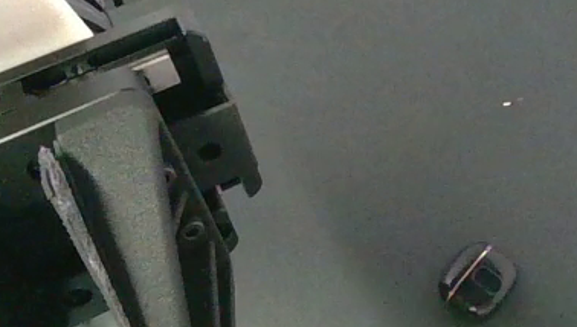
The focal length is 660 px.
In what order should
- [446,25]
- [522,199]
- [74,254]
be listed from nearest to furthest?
1. [74,254]
2. [522,199]
3. [446,25]

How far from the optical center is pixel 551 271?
46.1 cm

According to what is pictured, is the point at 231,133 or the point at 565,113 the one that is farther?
the point at 565,113

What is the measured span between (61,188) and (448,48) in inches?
19.49

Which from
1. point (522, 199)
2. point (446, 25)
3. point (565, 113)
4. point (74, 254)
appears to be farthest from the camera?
point (446, 25)

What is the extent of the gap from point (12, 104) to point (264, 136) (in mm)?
401

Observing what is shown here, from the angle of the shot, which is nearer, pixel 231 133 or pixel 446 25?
pixel 231 133

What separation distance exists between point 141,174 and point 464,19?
1.685ft

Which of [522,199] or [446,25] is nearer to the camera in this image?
[522,199]

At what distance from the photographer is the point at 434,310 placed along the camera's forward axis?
18.03 inches

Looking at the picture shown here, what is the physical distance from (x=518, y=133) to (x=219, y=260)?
41.2 cm

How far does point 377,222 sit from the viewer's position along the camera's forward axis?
1.633ft

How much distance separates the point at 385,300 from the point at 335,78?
203 millimetres

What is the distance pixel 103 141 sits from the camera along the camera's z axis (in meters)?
0.139

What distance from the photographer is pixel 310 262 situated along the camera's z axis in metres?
0.488

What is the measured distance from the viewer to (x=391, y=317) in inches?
18.08

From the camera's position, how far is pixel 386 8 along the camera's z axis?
612mm

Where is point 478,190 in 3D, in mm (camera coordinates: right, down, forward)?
(148, 21, 502)

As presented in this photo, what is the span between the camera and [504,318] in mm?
448

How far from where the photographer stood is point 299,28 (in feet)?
2.001

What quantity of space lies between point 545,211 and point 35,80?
1.373 ft

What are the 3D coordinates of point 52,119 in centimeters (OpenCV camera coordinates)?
(-4.9, -0.9, 14.4)

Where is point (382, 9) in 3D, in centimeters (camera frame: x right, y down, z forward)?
(9.0, -14.5, 61.1)
